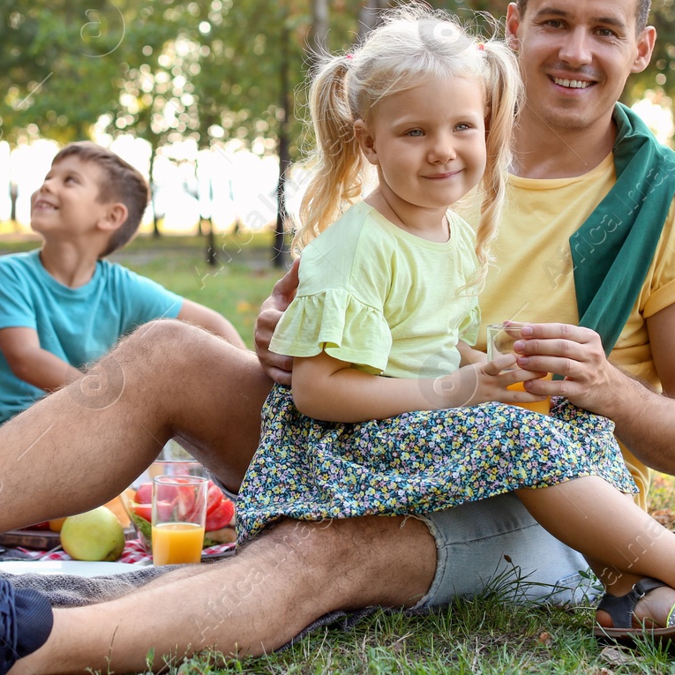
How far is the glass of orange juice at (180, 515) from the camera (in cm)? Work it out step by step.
Edges: (181, 475), (179, 564)
Real size ≈ 23.3 cm
Size in the image = √((181 - 179)² + (564 - 475)²) = 89 px
Focal length ≈ 1150 px
Distance = focal length · real size / size in the image = 1150 · 23.3 / 89 = 301.1 cm
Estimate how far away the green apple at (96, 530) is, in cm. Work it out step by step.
Edges: (60, 533), (124, 533)
Real size ≈ 17.9 cm
Size in the image = 124 - 60 = 64 px
Distance = focal length · real size / size in the image = 1150 · 17.9 / 64 = 321.6 cm
